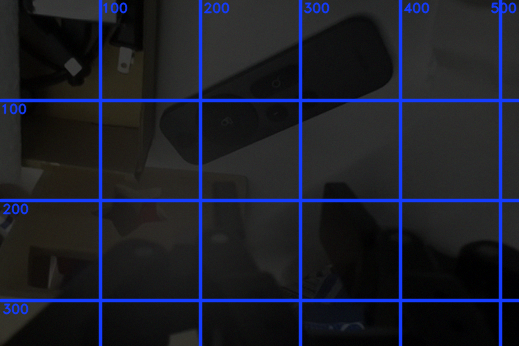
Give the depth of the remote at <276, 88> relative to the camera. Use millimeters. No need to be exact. 302 millimetres
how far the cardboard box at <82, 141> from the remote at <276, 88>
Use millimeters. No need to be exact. 125 millimetres
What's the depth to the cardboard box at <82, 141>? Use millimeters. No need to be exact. 323 millimetres
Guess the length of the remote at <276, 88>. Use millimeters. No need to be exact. 141 millimetres
